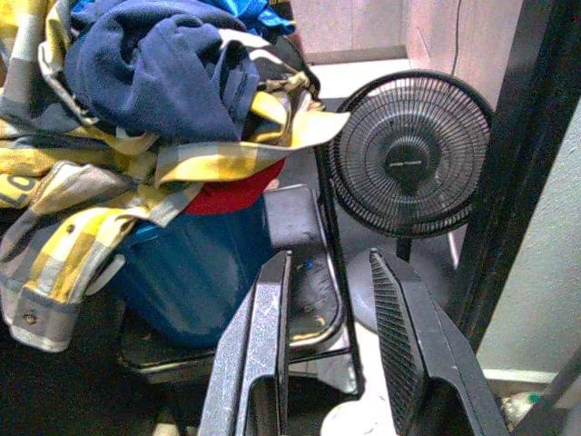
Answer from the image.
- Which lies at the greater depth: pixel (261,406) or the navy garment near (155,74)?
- the navy garment near (155,74)
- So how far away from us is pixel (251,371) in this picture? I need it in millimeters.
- 70 mm
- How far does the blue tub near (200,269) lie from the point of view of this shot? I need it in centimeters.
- 46.9 cm
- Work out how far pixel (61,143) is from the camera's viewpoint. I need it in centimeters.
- 34.2 cm
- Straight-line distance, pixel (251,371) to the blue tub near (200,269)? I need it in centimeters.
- 41.5 cm
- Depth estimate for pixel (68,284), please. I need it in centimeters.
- 33.4 cm
